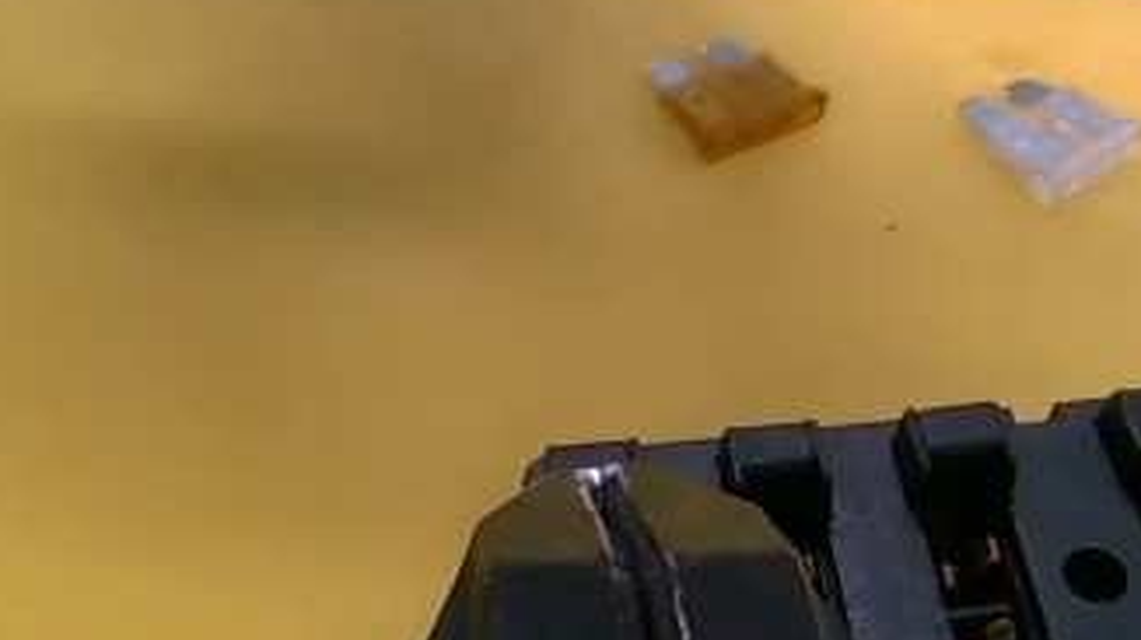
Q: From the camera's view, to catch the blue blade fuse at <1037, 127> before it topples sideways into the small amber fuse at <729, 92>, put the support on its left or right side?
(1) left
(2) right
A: 1
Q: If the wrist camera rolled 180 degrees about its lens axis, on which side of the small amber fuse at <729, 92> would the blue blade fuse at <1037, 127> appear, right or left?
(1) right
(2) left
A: 2
